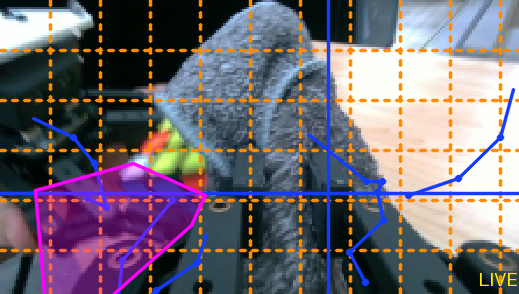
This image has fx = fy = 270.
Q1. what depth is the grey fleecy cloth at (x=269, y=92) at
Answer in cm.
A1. 9.9 centimeters

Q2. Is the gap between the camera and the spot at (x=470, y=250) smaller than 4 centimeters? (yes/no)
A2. no

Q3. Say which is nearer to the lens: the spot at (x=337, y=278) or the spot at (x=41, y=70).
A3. the spot at (x=337, y=278)

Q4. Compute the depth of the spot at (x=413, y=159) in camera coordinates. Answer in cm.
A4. 29.6 centimeters

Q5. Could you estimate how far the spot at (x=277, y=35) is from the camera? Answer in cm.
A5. 11.4 centimeters

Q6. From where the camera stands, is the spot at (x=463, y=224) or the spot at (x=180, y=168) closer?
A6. the spot at (x=180, y=168)

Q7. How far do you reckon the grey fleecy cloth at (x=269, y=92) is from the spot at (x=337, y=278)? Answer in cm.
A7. 6.7 centimeters

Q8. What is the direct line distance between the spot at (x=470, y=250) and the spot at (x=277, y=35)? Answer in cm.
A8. 9.8 centimeters

